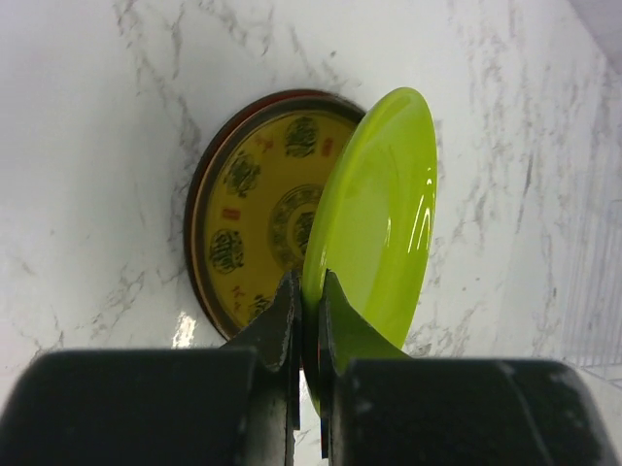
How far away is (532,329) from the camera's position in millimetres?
417

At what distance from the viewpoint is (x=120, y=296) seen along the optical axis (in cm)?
17.8

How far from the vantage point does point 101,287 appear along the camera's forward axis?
173 mm

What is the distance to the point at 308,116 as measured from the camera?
0.693 ft

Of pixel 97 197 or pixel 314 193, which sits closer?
pixel 97 197

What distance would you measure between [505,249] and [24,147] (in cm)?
38.0

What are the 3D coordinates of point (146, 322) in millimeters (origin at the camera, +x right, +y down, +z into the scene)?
(-83, 43, 186)

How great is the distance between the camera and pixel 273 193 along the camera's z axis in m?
0.21

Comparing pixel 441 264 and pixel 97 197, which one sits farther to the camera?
pixel 441 264

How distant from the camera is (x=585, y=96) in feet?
1.51

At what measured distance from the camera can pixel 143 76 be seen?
0.18 metres

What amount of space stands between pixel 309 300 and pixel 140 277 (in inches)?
4.32

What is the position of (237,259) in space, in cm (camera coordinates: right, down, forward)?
(-4.1, 1.3, 19.8)

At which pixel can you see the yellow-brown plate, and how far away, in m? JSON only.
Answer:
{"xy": [253, 209], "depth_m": 0.202}

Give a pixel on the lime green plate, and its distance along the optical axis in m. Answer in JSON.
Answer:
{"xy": [374, 214], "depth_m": 0.194}

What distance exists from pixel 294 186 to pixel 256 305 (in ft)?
0.23

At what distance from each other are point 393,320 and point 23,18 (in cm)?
22.4

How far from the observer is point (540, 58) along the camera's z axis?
0.39 meters

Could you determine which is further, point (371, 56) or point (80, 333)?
point (371, 56)
